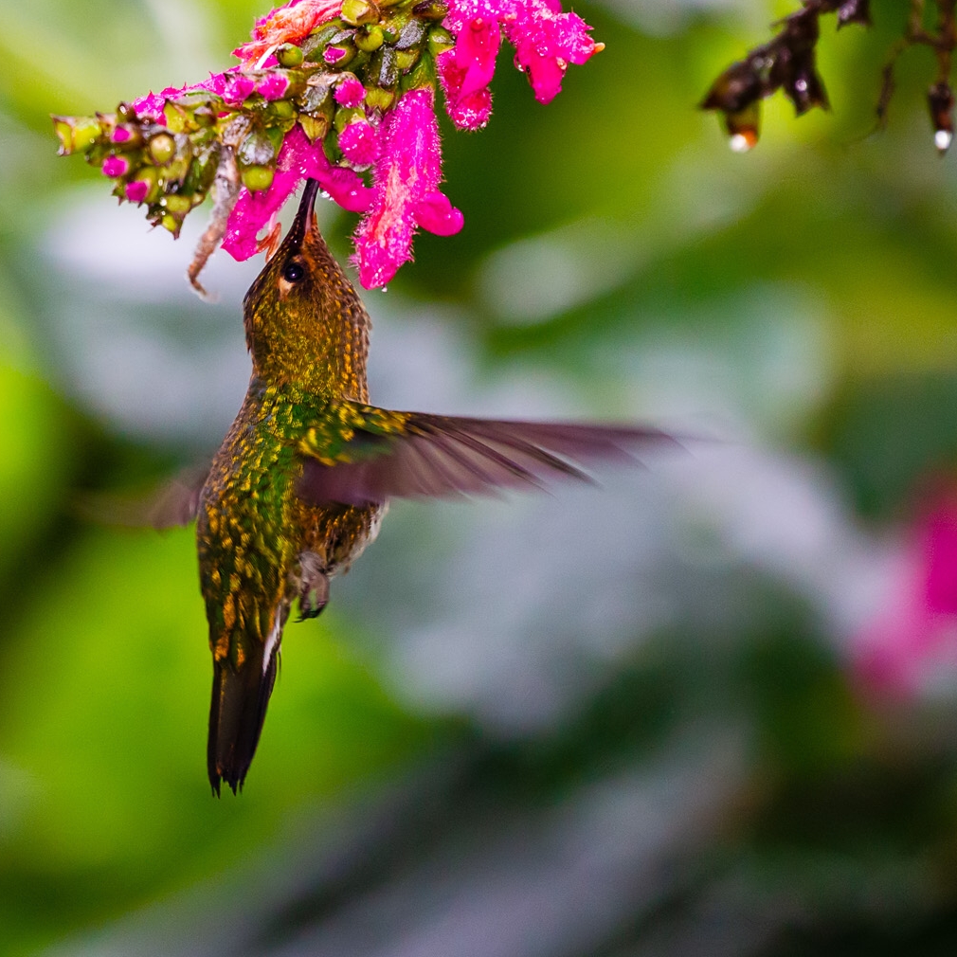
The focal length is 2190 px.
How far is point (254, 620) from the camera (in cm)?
33.9
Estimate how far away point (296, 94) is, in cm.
26.5
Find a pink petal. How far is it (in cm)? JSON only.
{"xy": [404, 190], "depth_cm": 28.9}
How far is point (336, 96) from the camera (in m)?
0.269
